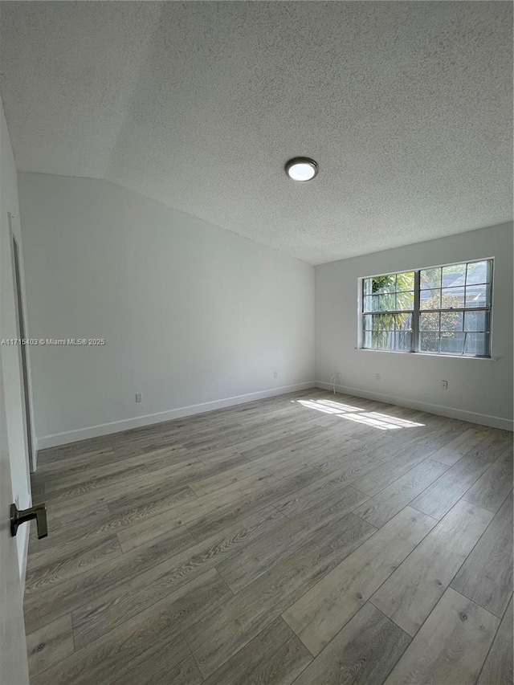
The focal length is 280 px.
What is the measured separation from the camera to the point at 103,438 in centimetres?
315

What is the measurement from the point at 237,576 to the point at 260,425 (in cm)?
205

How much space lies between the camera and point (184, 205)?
11.7ft

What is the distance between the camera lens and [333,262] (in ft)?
16.2

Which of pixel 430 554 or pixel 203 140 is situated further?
pixel 203 140

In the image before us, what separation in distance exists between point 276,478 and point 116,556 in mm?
1206

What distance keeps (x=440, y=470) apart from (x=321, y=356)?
3.04m

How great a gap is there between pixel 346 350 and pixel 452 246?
2.09 m

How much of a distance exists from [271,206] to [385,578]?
346cm

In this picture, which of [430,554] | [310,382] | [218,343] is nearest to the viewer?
[430,554]

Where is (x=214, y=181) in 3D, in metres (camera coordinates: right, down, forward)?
(-0.46, -1.72, 2.98)

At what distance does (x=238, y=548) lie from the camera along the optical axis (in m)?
1.61

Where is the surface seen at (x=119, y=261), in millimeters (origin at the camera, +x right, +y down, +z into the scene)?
(-1627, -958, 3307)

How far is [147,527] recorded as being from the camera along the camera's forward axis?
1794mm

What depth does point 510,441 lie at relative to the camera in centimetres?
290

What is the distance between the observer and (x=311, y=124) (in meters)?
2.15

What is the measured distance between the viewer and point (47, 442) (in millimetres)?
2932

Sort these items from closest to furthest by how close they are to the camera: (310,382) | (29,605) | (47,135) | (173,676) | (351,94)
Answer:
1. (173,676)
2. (29,605)
3. (351,94)
4. (47,135)
5. (310,382)

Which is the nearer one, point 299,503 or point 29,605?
point 29,605

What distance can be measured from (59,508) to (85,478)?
1.27ft

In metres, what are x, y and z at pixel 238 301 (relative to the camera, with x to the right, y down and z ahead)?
(-0.28, -0.63, 4.32)

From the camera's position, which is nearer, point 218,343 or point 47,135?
point 47,135

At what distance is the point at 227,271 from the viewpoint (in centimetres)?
417
